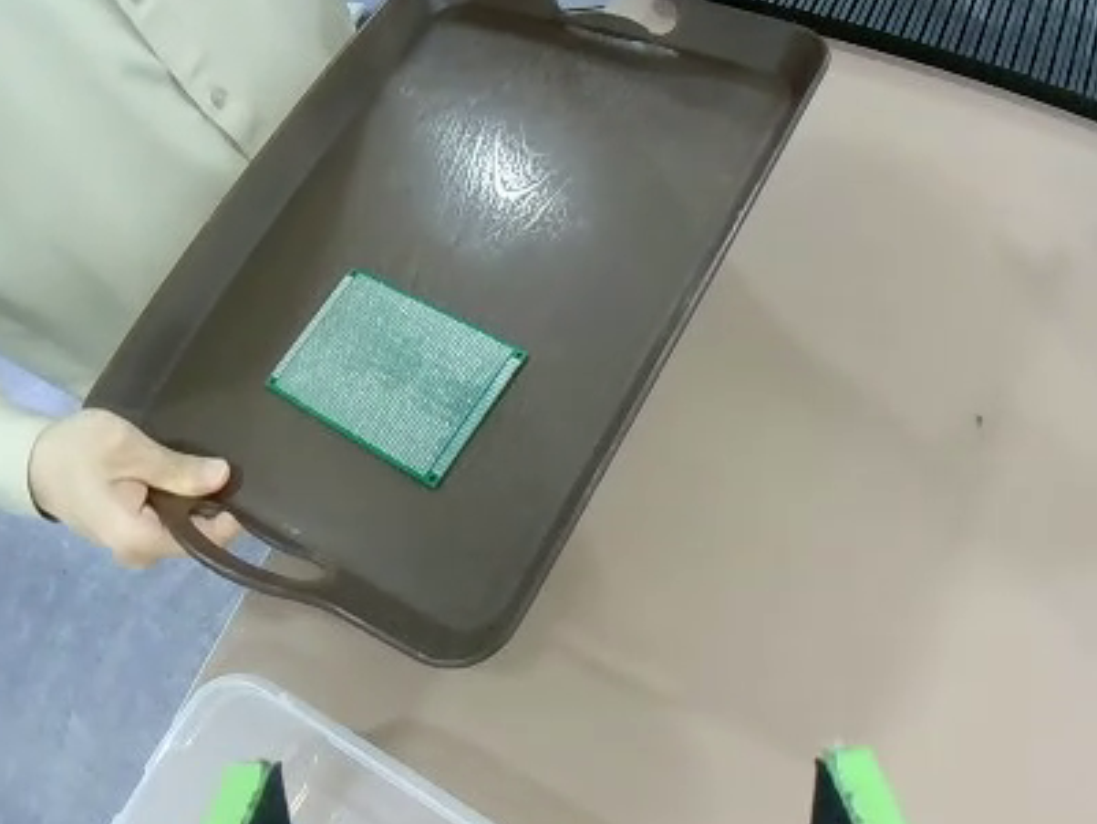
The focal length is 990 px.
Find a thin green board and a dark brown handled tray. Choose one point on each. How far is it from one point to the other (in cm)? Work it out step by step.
Thin green board: at (389, 370), depth ≈ 52.4 cm
Dark brown handled tray: at (545, 171), depth ≈ 54.7 cm
Gap across the image ≈ 14.4 cm
Depth gap = 54.7 - 52.4 = 2.3 cm
Total distance = √(gap across the image² + depth gap²) = √(14.4² + 2.3²) = 14.6 cm
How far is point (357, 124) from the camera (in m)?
0.602
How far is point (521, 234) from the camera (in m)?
0.535
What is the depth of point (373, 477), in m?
0.510
